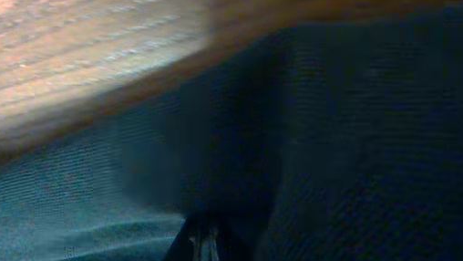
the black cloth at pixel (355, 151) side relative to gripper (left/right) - right
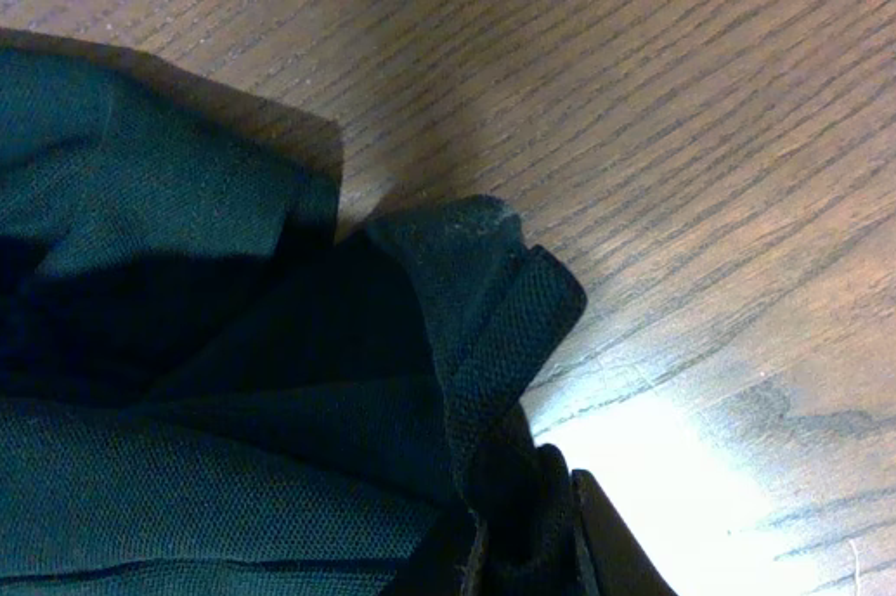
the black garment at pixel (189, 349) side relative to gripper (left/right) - left
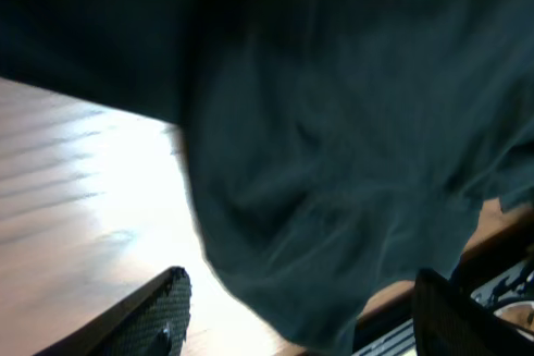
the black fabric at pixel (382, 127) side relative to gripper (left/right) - right
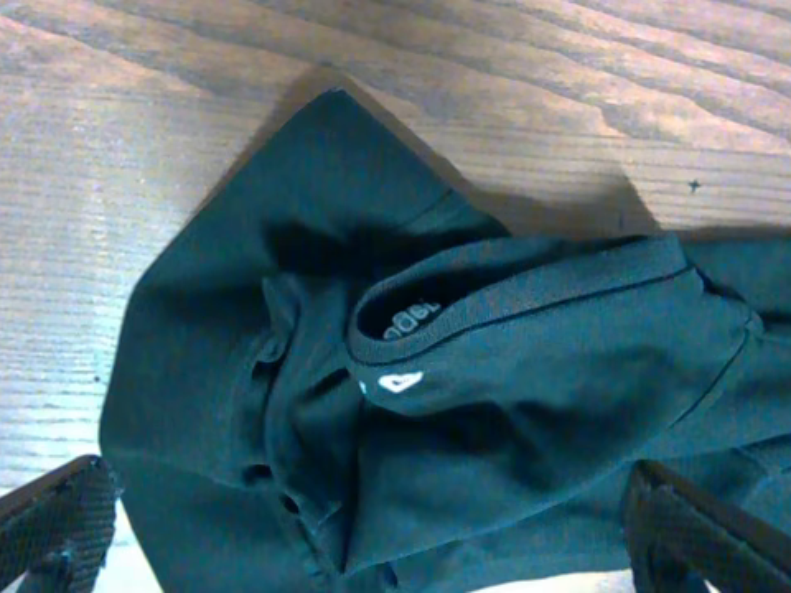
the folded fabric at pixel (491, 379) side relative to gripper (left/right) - right
